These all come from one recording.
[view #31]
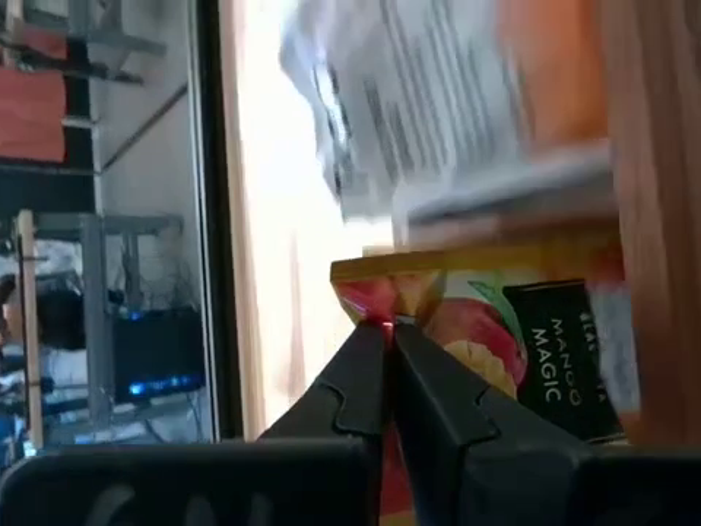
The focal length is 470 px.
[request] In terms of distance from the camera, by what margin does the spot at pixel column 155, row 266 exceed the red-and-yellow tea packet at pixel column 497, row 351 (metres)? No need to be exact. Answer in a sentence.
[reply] The spot at pixel column 155, row 266 sits 2.9 m further back.
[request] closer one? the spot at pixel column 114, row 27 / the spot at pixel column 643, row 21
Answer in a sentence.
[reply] The spot at pixel column 643, row 21 is closer to the camera.
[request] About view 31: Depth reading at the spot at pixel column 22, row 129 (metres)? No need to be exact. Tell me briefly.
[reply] 3.5 m, roughly.
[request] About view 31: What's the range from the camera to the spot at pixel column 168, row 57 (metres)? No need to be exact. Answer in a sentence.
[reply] It's roughly 3.0 m from the lens.
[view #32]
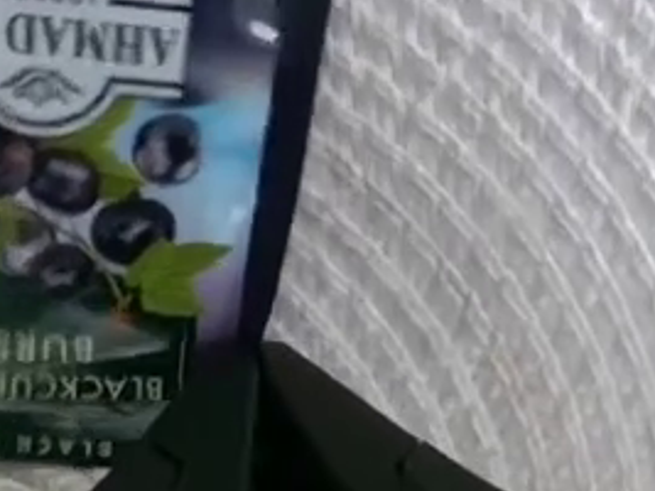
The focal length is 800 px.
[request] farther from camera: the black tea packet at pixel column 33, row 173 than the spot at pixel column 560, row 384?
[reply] Nope.
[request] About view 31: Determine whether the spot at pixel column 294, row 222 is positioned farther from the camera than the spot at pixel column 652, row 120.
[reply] Yep.
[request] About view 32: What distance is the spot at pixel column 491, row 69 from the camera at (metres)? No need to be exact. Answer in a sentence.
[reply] That's 0.1 m.
